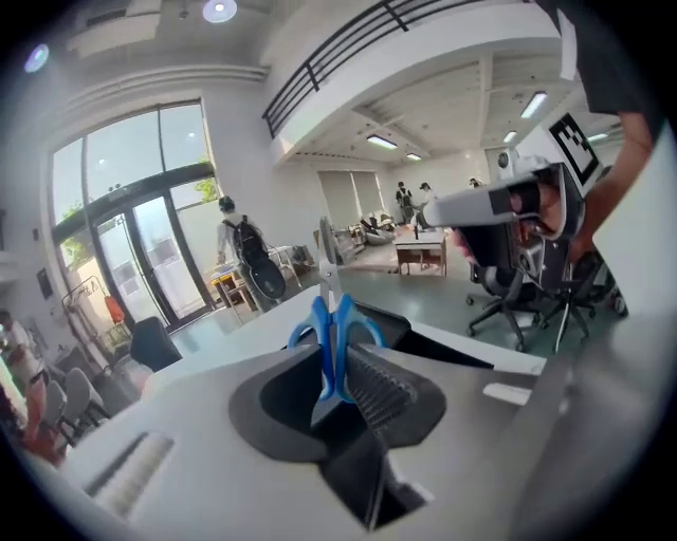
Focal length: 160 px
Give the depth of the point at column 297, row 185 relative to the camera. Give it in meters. Depth: 3.351 meters.
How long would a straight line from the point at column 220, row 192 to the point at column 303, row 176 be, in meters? That's roughly 1.851 meters.
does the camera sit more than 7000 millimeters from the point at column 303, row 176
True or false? False
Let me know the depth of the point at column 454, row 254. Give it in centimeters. I'd estimate 246.6 centimeters.
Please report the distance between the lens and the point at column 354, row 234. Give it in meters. 4.808 meters from the camera.
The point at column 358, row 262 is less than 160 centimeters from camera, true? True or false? False
